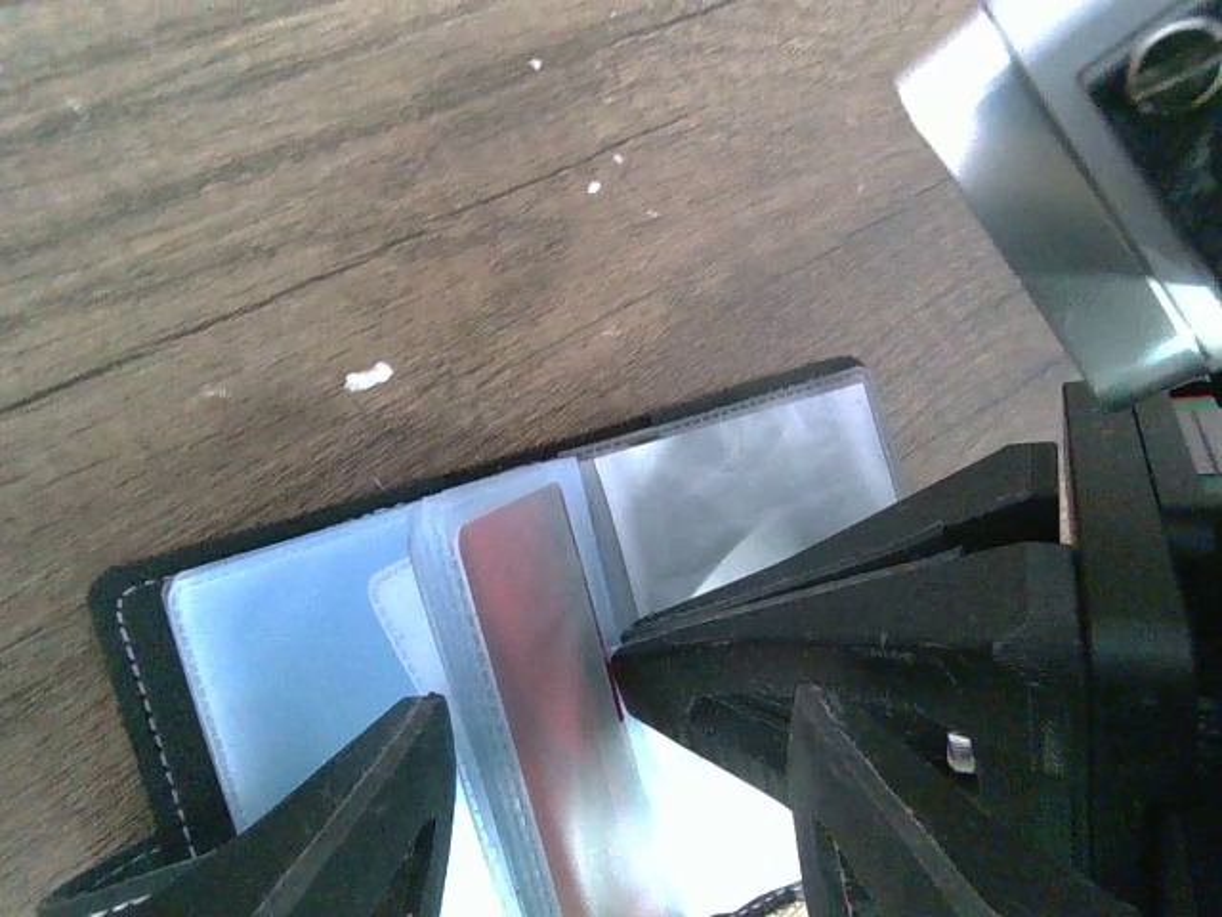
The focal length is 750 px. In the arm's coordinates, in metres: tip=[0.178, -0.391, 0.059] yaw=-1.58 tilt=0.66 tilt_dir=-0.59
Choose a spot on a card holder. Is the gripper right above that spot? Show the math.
Card holder: at (134, 633)
Spot straight below the gripper: (555, 697)
Gap right in the picture ~ -0.063 m
Gap up in the picture ~ 0.010 m
Picture right, in the arm's axes = (cos(yaw), sin(yaw)) = (cos(-1.58), sin(-1.58)) = (-0.009, -1.000)
Picture up, in the arm's axes = (-sin(yaw), cos(yaw)) = (1.000, -0.009)
Move = gap right * picture right + gap up * picture up = -0.063 * (-0.009, -1.000) + 0.010 * (1.000, -0.009) = (0.011, 0.063) m
Goal = tip + move = (0.178, -0.391) + (0.011, 0.063) = (0.189, -0.328) m
Distance to move = sqrt(0.011**2 + 0.063**2) = 0.064 m
Lined up (within 0.02 m)? 0.064 >= 0.02, so no
